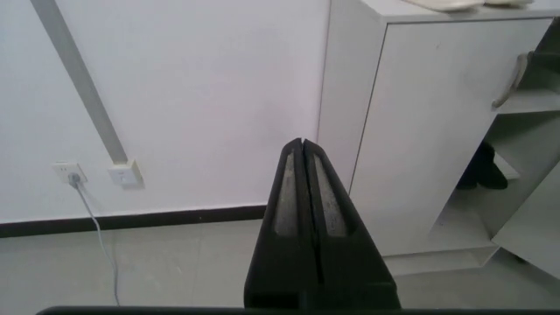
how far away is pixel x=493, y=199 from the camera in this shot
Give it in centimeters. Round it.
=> Approximately 89 cm.
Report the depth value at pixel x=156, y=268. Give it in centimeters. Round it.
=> Approximately 97 cm.
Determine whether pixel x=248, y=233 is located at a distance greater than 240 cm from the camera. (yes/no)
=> No.
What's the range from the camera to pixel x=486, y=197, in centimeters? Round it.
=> Approximately 92 cm.
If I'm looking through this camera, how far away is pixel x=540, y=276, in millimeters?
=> Approximately 1008 mm.
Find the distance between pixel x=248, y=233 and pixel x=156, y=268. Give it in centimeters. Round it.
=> Approximately 33 cm.
